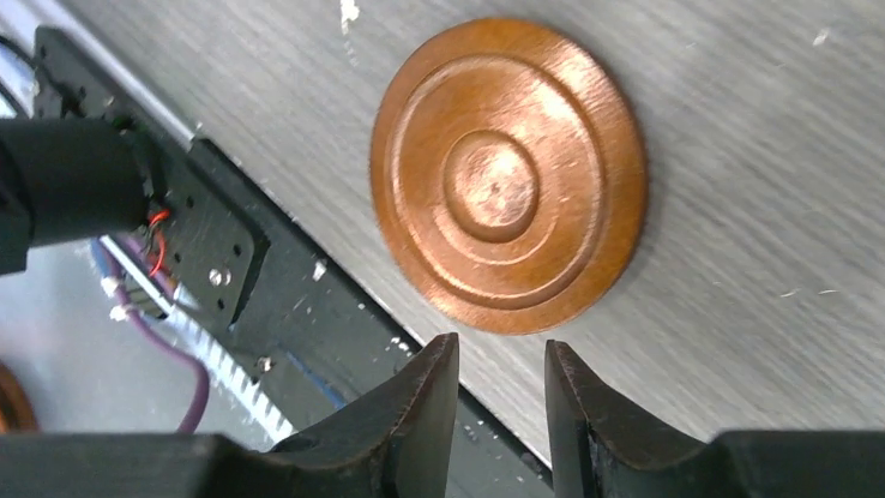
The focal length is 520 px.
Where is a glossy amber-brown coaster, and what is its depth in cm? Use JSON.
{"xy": [510, 159], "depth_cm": 18.0}
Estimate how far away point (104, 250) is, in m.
0.349
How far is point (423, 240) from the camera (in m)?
0.206
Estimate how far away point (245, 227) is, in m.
0.258
